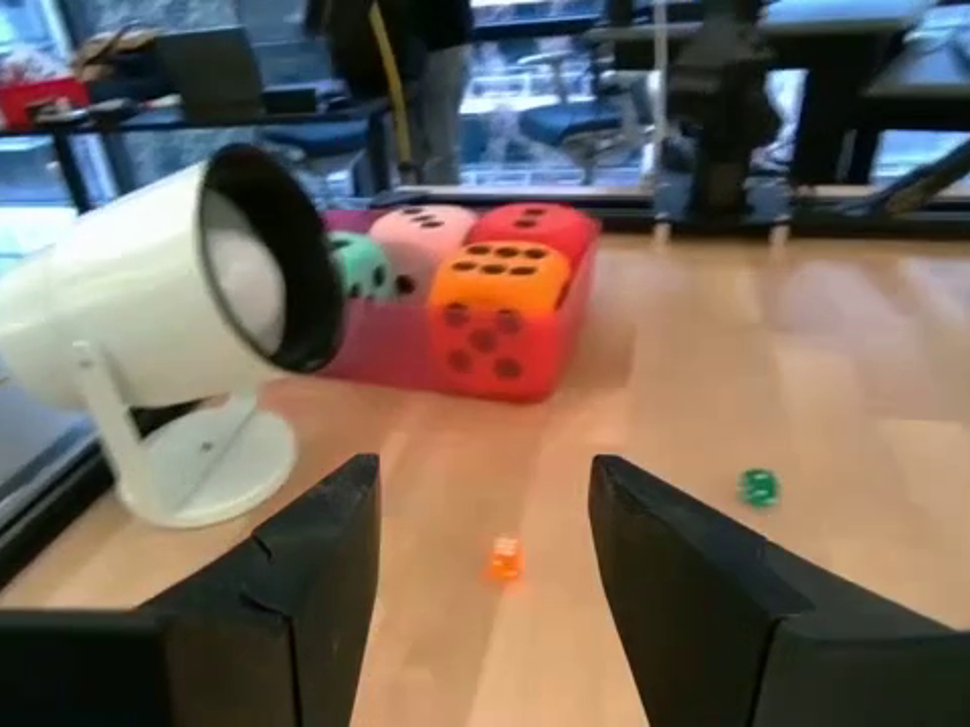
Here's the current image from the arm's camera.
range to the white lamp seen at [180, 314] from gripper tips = 8.2 in
